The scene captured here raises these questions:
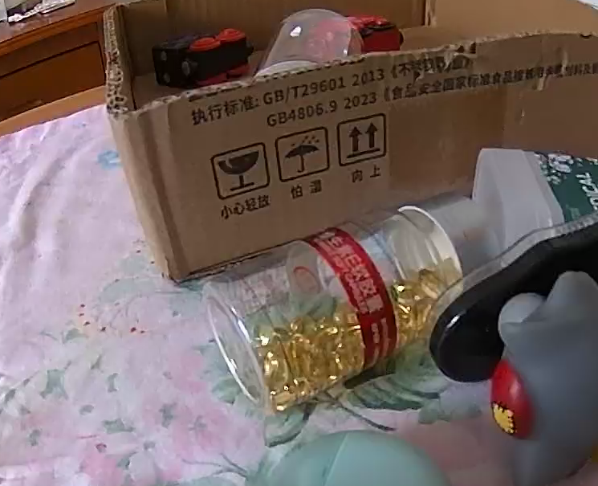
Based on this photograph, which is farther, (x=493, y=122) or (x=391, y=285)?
(x=493, y=122)

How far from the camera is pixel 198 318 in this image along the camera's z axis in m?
0.220

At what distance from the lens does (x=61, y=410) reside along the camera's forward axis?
0.629ft

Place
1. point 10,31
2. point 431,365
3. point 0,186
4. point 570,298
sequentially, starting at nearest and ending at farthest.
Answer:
point 570,298 → point 431,365 → point 0,186 → point 10,31

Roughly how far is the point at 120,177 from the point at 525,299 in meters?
0.240

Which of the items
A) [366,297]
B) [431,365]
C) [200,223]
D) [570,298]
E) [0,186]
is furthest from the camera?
[0,186]

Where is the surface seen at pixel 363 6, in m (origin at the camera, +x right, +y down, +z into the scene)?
(0.044, -0.187, 0.445)

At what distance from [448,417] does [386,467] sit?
0.054 metres

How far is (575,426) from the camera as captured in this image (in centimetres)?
13.5

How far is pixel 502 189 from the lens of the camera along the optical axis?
199 mm

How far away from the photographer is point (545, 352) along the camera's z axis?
134mm

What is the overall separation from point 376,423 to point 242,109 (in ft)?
0.375

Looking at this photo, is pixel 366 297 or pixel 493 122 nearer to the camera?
pixel 366 297

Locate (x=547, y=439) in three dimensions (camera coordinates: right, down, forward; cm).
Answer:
(6.3, 4.9, 13.7)

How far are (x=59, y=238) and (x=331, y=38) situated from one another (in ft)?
0.528

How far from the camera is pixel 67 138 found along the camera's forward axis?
375mm

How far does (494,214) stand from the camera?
0.189 meters

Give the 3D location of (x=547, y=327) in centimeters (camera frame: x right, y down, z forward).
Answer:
(6.0, 1.9, 13.5)

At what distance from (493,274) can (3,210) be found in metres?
0.268

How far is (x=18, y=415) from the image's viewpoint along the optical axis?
0.191m

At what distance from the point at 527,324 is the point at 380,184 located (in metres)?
0.116

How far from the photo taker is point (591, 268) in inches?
6.47

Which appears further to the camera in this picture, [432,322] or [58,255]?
[58,255]
